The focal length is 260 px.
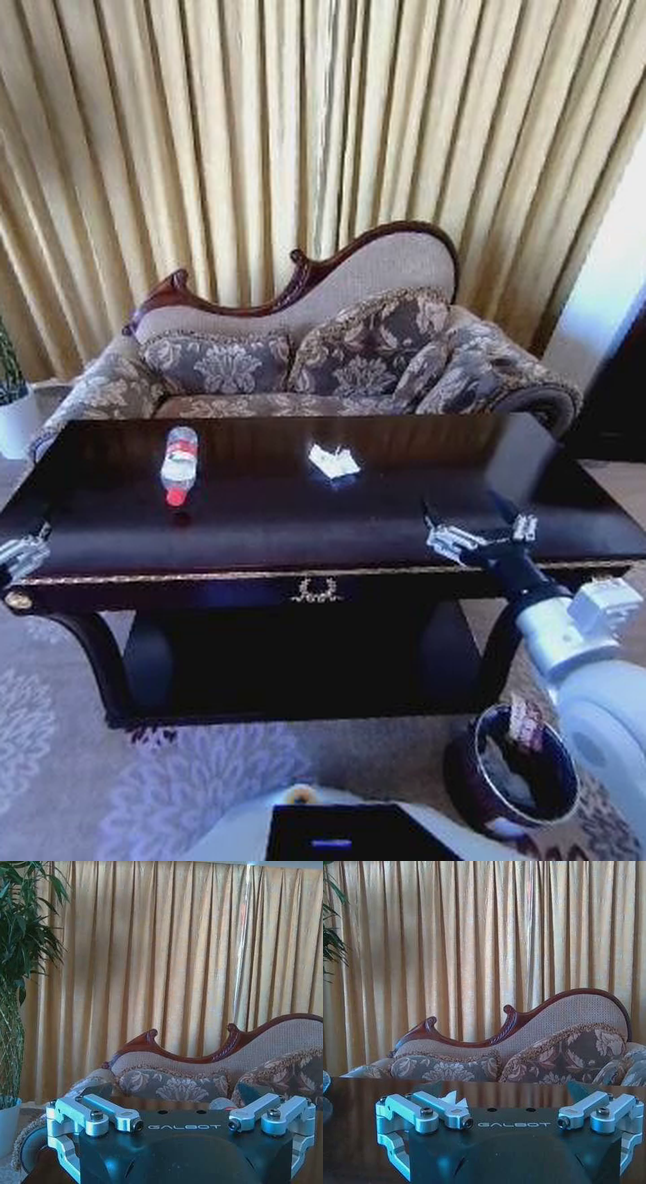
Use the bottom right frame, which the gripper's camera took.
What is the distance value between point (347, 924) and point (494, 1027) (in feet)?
5.580

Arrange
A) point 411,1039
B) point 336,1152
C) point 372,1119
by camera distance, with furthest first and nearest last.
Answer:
point 411,1039, point 372,1119, point 336,1152

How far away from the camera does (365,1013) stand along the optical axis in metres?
2.555

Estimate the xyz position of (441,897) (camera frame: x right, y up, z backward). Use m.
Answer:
(-0.388, 1.127, -2.372)

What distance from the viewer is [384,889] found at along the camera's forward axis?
2.437 meters

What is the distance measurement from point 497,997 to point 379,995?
1139 millimetres

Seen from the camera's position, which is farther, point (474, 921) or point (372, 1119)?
point (474, 921)

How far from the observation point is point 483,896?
2.315 m

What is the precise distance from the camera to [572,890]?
2221 millimetres

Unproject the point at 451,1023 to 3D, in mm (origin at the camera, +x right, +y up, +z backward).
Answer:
(-300, -9, -2452)

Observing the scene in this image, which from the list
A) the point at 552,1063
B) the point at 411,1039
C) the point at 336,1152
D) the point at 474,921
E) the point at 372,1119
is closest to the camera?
the point at 336,1152

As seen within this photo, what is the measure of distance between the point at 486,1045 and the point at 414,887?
1.622 metres

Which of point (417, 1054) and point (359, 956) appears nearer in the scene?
point (417, 1054)

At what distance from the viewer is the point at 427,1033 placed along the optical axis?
6.319ft

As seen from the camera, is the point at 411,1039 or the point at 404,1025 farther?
the point at 404,1025

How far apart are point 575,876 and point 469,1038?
65.96 inches

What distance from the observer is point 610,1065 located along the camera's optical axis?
125.4 cm

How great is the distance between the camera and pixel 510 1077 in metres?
1.538

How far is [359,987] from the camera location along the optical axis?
8.395ft

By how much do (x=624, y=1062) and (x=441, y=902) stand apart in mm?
1991

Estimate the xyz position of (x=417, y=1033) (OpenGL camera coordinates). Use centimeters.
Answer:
(-48.7, -8.1, -193.9)

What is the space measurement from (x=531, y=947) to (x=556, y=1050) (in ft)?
3.617

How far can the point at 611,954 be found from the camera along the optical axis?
2217mm
